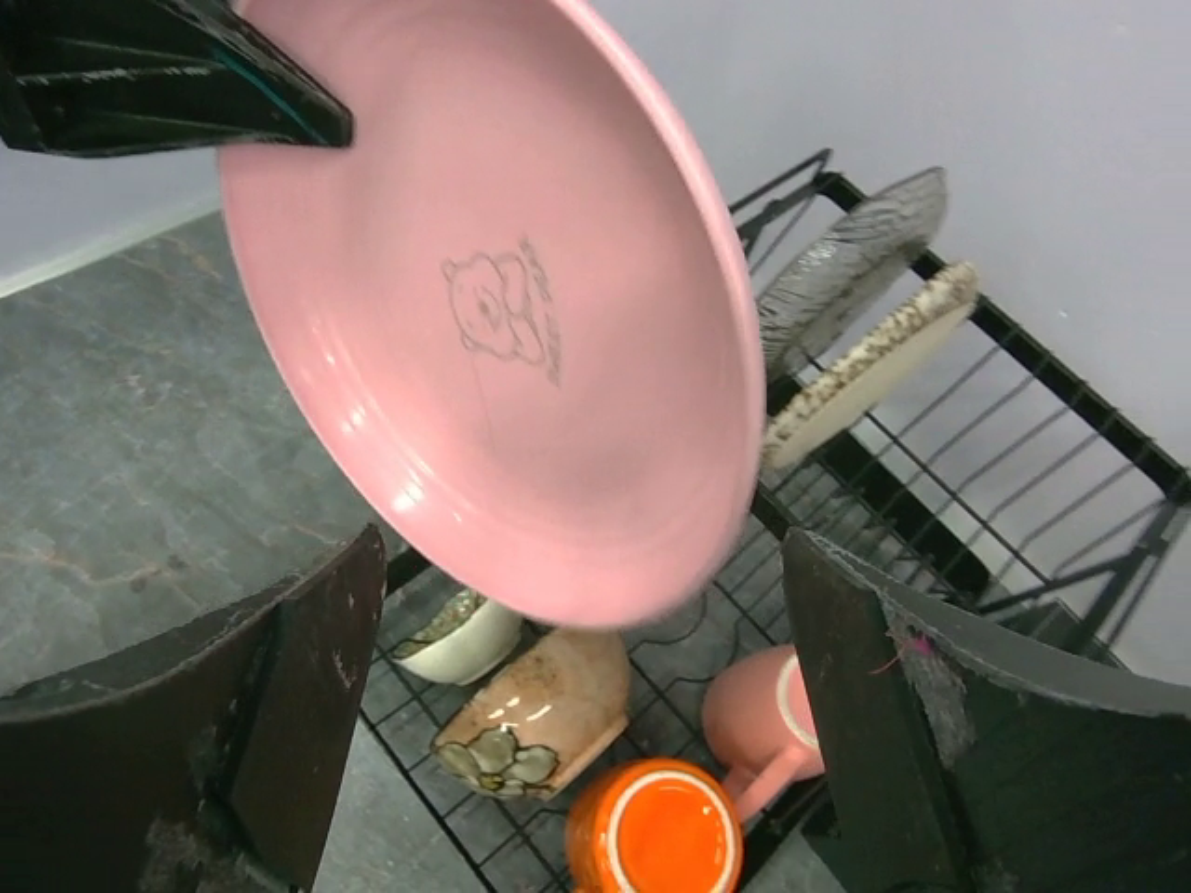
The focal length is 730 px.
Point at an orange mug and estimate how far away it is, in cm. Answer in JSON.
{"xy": [652, 826], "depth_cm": 38.5}
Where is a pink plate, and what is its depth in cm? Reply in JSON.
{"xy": [503, 296], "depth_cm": 21.1}
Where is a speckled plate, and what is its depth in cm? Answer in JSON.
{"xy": [916, 330], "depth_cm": 31.1}
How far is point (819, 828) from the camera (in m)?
0.483
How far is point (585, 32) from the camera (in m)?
0.135
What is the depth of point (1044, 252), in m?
0.489
